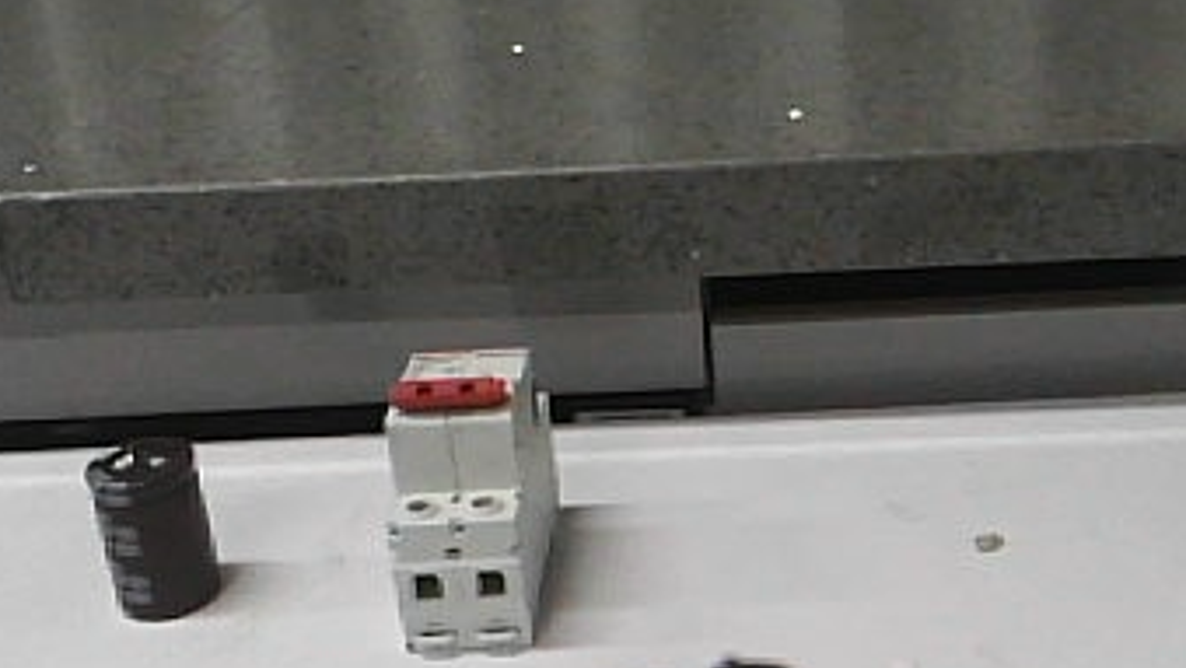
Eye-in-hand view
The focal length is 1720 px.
The small black cylinder is approximately 0.03 metres in width.
End to end, the small black cylinder spans about 0.05 metres.
The distance between the camera and the small black cylinder comes out to 0.49 metres.
